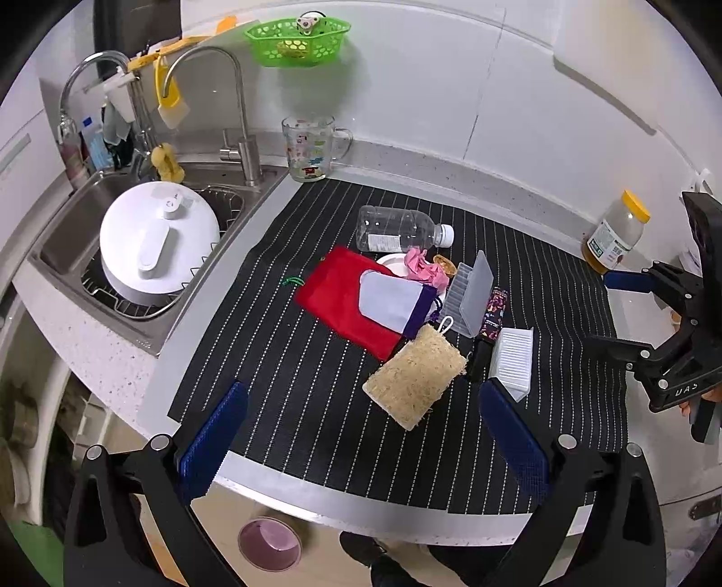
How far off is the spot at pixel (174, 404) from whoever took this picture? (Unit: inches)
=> 9.2 inches from the camera.
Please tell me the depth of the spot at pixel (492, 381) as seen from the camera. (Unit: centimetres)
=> About 10.0 centimetres.
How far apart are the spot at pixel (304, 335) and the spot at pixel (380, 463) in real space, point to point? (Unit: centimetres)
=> Looks like 15.4 centimetres.
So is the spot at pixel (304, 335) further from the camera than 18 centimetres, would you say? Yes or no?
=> Yes.
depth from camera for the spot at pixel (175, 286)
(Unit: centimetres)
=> Approximately 33.2 centimetres.
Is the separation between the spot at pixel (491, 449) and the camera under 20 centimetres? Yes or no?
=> No.
